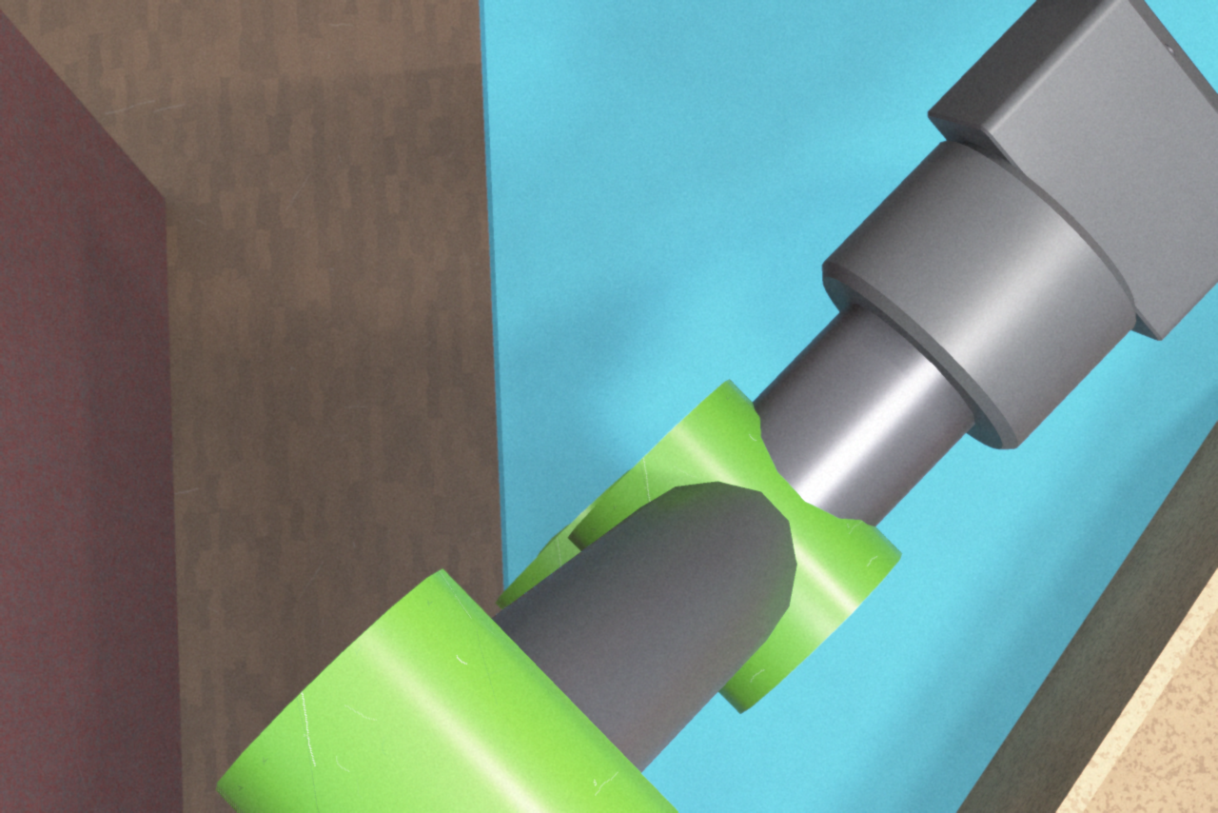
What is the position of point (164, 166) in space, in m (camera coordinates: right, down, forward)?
(-0.309, -0.167, 1.798)

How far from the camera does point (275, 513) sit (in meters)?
1.775

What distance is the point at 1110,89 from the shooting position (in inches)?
27.25

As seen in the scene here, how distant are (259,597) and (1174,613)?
1.022m

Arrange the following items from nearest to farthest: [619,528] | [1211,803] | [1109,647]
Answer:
[619,528]
[1109,647]
[1211,803]

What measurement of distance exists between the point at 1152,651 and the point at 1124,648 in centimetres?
4.7

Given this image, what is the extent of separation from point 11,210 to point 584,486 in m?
0.427

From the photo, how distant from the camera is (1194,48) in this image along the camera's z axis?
1014mm

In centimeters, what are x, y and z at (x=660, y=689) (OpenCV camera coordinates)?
(1.1, 6.2, 56.8)

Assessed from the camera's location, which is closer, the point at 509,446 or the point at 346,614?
the point at 509,446

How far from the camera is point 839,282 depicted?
700mm

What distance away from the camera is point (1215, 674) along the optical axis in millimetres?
987

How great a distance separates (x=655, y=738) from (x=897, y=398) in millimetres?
158

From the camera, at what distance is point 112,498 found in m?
1.534

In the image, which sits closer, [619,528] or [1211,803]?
[619,528]

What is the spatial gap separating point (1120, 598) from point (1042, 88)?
1.029 ft

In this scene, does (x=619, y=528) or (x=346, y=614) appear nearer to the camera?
(x=619, y=528)

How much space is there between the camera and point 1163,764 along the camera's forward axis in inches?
38.70

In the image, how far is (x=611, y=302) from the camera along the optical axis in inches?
39.40

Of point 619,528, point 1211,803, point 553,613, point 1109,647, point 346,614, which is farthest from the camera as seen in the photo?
point 346,614

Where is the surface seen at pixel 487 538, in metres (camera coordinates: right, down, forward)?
(-0.083, 0.090, 1.775)

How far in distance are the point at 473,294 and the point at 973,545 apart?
0.843 metres

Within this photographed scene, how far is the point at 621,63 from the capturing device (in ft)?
3.314
